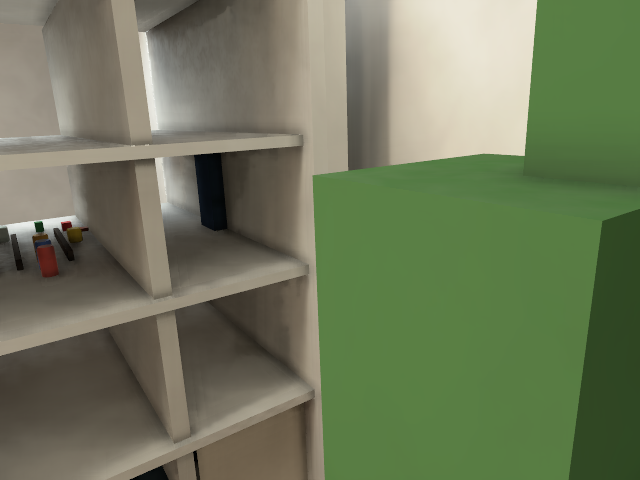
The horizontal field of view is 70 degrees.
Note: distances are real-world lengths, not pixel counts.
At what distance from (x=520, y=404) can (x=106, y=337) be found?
64.54 inches

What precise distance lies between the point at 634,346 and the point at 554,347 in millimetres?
53

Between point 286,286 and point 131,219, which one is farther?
point 286,286

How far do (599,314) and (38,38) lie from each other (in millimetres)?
5054

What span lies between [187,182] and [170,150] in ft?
3.06

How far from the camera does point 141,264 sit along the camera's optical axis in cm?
100.9

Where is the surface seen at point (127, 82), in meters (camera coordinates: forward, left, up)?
(0.862, 0.360, 0.294)

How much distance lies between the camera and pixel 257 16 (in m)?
1.15

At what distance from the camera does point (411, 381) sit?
0.942ft

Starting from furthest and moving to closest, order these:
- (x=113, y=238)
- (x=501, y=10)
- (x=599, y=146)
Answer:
(x=113, y=238) > (x=501, y=10) > (x=599, y=146)

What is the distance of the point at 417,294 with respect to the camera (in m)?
0.27

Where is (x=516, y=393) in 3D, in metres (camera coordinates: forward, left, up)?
(0.224, -0.096, -0.075)

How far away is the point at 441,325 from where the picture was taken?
257mm

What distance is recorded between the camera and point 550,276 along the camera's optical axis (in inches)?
7.82

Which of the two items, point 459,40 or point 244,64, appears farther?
point 244,64

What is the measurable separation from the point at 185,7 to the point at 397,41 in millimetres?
791

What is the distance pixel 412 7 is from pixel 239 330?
44.69 inches

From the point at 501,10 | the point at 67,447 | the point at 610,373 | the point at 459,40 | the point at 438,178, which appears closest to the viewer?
the point at 610,373

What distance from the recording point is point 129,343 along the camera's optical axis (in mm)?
1336

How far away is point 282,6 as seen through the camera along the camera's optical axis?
105.2 cm

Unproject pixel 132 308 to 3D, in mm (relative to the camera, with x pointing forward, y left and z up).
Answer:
(934, 380, -139)

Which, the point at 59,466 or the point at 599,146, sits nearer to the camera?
the point at 599,146

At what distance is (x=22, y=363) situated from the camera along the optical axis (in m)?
1.45
